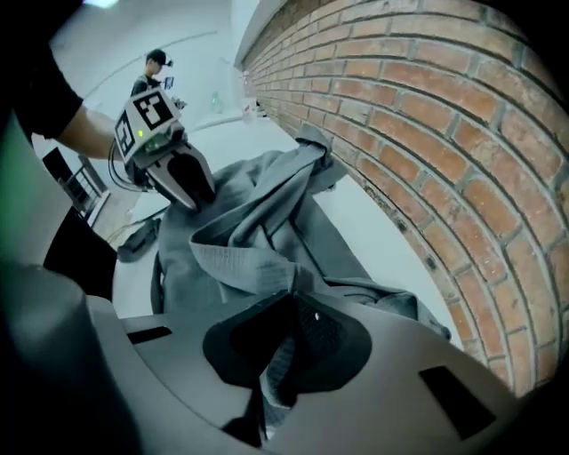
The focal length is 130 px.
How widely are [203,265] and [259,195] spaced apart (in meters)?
0.120

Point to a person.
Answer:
(150, 73)

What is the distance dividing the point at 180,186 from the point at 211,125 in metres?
1.066

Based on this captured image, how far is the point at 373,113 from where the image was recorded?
0.225m

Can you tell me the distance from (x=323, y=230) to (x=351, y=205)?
0.373ft

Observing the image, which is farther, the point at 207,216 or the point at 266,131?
the point at 266,131

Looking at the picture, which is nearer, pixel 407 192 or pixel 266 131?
pixel 407 192

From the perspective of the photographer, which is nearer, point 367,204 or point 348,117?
point 367,204

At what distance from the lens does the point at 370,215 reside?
0.806 ft

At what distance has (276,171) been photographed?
0.757ft

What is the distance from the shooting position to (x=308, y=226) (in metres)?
0.196

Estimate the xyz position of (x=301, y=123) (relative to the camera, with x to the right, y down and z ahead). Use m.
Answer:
(0.047, -0.473, 0.517)

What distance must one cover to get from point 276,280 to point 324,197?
0.670 feet

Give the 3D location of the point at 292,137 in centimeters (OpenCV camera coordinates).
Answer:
(0.8, -48.4, 64.1)

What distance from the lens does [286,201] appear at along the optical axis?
0.202 m

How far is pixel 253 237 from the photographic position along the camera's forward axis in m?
0.173

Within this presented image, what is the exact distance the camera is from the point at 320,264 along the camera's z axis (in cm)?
16.3

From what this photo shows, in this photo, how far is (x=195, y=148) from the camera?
19.0 cm
